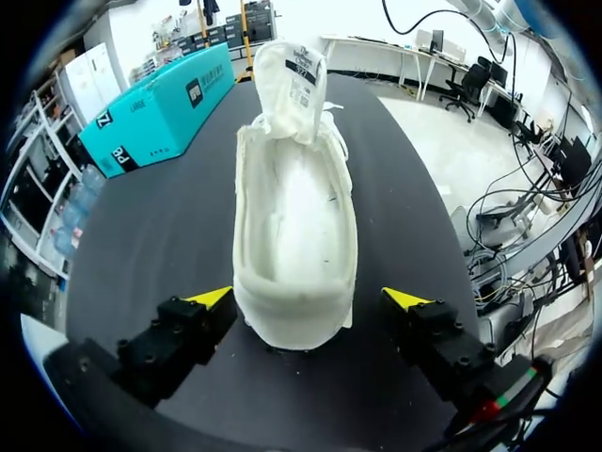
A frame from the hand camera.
At what distance from the camera does the surface at (450, 253) appear?
187 millimetres

Pick the farther one: the surface at (227, 163) or the surface at (467, 179).
The surface at (467, 179)

How much distance separates the camera from the surface at (443, 105)?
2124 millimetres

What is the distance between the surface at (227, 163) and the surface at (443, 105), measured point to point?
3307 millimetres

checking depth order, the surface at (409, 317) or the surface at (221, 164) nearer the camera?
The surface at (409, 317)

What's the depth of the surface at (427, 103) in this frame?
2103 millimetres

